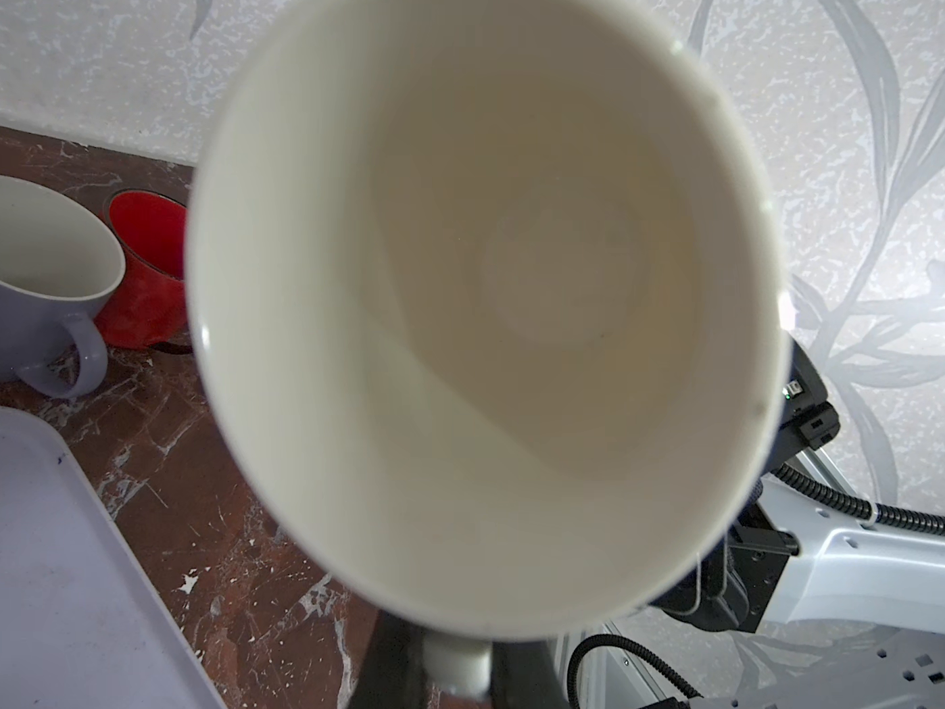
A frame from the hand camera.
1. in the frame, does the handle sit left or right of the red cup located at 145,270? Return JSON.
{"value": "right"}
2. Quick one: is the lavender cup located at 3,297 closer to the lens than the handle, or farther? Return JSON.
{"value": "farther"}
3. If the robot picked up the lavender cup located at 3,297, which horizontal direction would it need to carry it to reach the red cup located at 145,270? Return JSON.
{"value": "right"}
